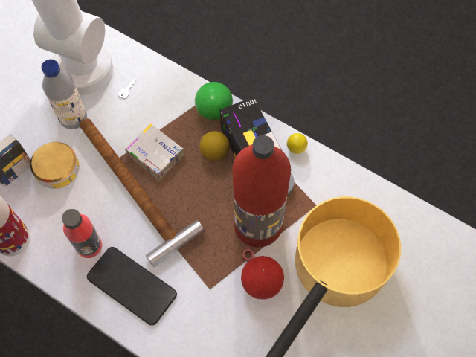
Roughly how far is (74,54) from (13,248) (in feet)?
1.196

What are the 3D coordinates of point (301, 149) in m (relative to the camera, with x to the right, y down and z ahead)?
(0.119, -0.054, 1.231)

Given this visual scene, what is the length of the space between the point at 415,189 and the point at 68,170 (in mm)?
1286

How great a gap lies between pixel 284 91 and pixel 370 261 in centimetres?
121.8

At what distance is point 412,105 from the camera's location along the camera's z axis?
226.6 centimetres

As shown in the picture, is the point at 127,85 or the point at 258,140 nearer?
the point at 258,140

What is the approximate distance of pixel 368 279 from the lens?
114.9cm

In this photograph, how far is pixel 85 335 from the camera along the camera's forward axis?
193.9 cm

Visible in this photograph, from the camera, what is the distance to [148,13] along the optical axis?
244.0cm

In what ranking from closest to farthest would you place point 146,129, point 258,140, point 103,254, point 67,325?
point 258,140, point 103,254, point 146,129, point 67,325

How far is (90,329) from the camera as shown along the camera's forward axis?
1.947 meters

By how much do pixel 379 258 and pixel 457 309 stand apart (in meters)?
0.155

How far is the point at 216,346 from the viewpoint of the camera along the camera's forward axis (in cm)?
110.5

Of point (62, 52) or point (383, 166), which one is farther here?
point (383, 166)

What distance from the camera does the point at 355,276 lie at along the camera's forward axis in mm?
1151

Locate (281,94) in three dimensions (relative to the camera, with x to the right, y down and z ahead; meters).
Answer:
(0.152, -0.292, 2.287)

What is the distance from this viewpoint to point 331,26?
2.410 m
